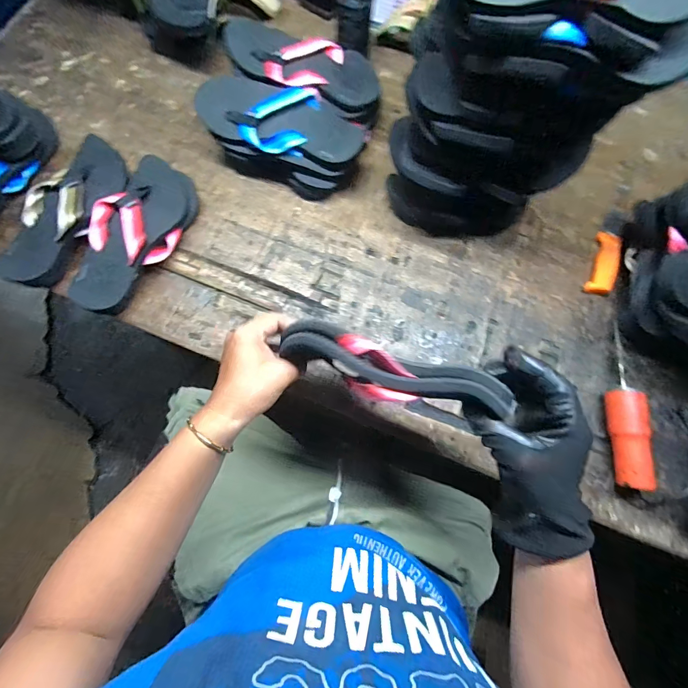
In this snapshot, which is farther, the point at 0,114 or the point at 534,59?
the point at 0,114

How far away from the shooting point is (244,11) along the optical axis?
65.7 centimetres

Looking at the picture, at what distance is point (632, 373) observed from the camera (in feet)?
1.768

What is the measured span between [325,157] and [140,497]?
502 millimetres

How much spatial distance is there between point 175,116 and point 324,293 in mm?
433

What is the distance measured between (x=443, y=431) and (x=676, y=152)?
26.71 inches

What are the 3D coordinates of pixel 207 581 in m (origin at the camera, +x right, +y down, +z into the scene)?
(-0.167, 0.289, 0.433)

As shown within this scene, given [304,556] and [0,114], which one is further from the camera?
[0,114]

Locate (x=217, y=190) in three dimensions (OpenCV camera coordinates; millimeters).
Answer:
(-207, -251, 581)

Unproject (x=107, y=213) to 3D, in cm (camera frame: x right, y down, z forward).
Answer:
(-34.2, -18.9, 51.5)

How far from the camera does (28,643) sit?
0.862 feet

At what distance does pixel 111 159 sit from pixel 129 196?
0.081 metres

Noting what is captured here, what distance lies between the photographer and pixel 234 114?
21.23 inches

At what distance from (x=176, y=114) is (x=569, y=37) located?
60.9 cm

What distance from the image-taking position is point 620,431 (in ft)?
1.570

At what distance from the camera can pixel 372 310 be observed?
54.4 cm

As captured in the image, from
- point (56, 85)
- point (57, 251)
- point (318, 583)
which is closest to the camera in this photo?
point (318, 583)

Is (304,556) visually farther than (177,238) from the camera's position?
No

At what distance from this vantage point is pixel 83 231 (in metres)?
0.514

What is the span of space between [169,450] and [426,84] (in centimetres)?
48.2

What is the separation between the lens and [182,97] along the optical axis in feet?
2.127

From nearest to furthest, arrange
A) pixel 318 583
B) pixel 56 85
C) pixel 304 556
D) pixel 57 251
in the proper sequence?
1. pixel 318 583
2. pixel 304 556
3. pixel 57 251
4. pixel 56 85

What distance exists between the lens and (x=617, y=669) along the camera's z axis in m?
0.292
